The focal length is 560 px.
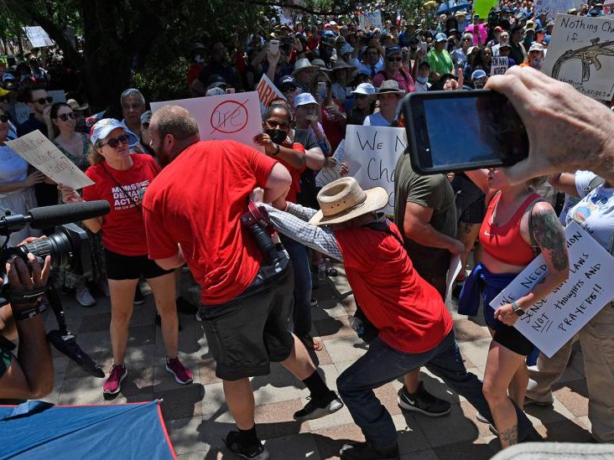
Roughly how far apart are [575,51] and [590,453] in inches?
211

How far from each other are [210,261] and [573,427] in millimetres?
2494

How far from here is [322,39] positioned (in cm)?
1584

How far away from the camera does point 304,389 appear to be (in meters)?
4.01

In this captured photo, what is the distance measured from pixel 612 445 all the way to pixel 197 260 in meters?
2.51

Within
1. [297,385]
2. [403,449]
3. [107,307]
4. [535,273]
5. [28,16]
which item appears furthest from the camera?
[28,16]

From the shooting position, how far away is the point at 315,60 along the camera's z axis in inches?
406

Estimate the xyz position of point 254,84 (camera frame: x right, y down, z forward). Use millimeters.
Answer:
(-905, -2540, 9697)

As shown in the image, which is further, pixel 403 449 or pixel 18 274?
pixel 403 449

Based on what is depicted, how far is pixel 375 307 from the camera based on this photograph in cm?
294

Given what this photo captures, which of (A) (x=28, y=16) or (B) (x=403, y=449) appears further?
(A) (x=28, y=16)

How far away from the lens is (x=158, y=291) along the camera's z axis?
4.04m

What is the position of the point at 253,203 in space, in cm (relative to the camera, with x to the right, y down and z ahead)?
(-29, -15, 305)

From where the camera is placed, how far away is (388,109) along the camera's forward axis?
5.34 meters

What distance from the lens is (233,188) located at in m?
3.02

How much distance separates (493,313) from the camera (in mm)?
2966

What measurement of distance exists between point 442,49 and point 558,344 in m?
9.44

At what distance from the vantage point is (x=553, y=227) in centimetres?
263

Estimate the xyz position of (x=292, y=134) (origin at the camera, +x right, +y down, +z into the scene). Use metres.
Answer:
(-0.13, -0.84, 4.91)

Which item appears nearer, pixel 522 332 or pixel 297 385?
pixel 522 332

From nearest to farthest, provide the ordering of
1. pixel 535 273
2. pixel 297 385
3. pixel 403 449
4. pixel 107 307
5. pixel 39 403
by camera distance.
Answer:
pixel 39 403 → pixel 535 273 → pixel 403 449 → pixel 297 385 → pixel 107 307

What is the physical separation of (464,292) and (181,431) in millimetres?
1999

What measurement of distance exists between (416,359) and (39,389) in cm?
178
